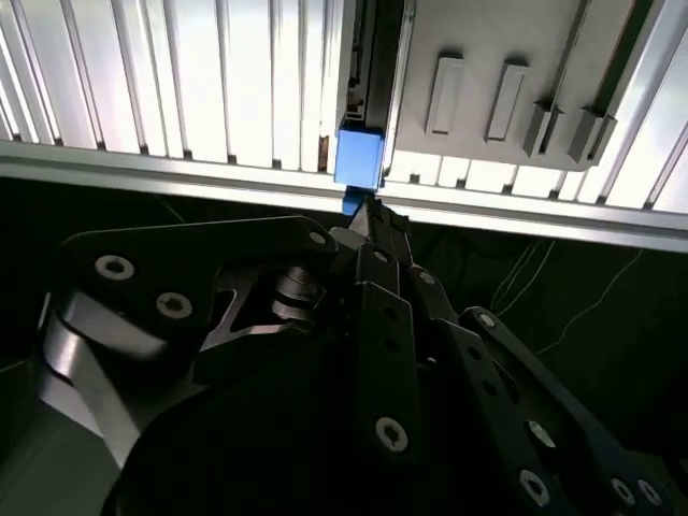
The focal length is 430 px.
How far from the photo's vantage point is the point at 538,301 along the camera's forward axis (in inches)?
57.43

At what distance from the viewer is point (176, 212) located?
1.385 m

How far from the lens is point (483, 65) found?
30.2cm

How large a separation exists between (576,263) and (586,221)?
113.3 centimetres

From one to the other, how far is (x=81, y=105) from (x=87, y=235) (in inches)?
13.93

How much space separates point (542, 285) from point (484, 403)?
58.71 inches

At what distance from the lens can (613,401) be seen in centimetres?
172.2

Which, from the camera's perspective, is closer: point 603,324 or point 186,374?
point 186,374

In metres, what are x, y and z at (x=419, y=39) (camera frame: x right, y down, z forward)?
(0.054, -0.152, 0.296)

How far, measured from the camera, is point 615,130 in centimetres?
32.7

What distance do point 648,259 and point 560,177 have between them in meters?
1.271

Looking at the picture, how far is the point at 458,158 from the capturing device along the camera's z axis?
13.49 inches

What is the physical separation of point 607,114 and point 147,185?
1.253 feet

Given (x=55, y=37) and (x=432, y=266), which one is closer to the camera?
(x=55, y=37)

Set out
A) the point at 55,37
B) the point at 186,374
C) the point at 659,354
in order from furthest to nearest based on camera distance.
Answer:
the point at 659,354 > the point at 55,37 > the point at 186,374

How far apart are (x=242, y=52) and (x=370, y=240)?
25.1 cm

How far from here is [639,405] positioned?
172.6cm

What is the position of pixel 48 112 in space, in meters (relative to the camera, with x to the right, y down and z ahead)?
(-0.253, -0.124, 0.363)

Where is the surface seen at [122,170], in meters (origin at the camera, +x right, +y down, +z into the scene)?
(-0.202, -0.078, 0.387)

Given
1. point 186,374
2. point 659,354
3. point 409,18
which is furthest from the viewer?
point 659,354

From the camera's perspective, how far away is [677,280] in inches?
54.14

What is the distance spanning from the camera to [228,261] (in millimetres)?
90

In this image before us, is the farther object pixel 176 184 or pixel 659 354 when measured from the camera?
pixel 659 354
